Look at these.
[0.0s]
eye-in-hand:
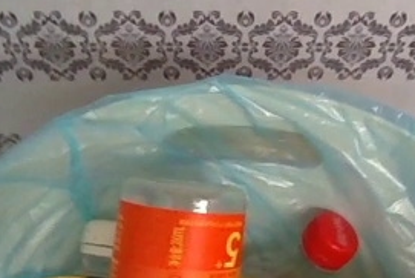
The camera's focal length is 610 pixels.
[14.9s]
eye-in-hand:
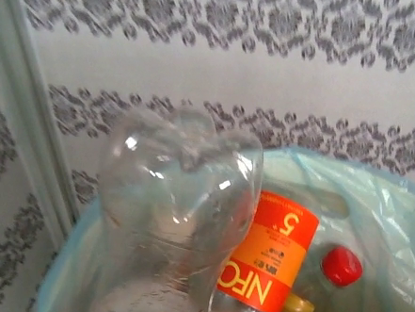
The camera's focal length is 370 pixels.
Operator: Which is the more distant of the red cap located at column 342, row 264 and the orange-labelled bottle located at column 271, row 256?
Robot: The red cap.
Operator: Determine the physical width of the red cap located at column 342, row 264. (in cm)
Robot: Approx. 3 cm.
